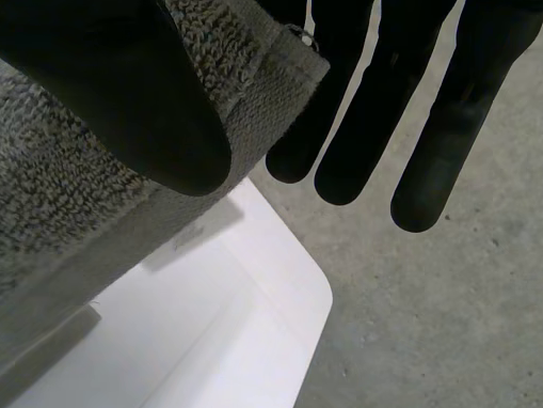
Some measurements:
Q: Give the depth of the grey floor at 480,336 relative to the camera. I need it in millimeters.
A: approx. 628 mm
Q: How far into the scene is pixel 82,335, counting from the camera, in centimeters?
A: approx. 31.4 cm
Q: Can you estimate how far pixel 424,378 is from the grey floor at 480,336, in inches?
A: approx. 4.8 in
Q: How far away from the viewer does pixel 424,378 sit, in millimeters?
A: approx. 683 mm
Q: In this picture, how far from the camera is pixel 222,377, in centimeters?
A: approx. 38.9 cm
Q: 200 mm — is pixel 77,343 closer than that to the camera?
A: no
